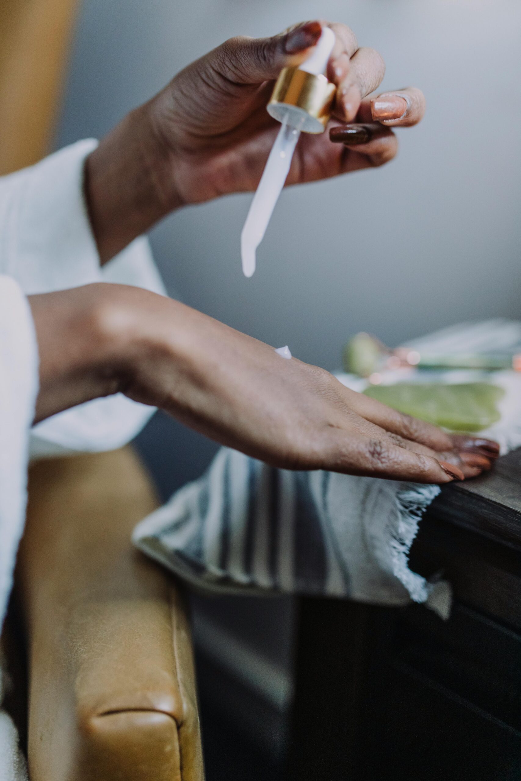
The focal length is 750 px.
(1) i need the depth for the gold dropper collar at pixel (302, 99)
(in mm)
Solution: The camera is 284 millimeters from the gold dropper collar at pixel (302, 99).
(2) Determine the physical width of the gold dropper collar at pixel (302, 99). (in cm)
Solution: 2.2 centimeters, roughly.
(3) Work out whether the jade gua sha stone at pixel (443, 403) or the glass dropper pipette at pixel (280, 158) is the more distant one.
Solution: The jade gua sha stone, by depth.
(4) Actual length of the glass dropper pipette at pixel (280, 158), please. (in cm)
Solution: Estimated 10.8 centimeters.
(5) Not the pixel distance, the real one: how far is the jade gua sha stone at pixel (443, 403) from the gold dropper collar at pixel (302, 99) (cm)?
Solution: About 18.7 centimeters, straight-line.
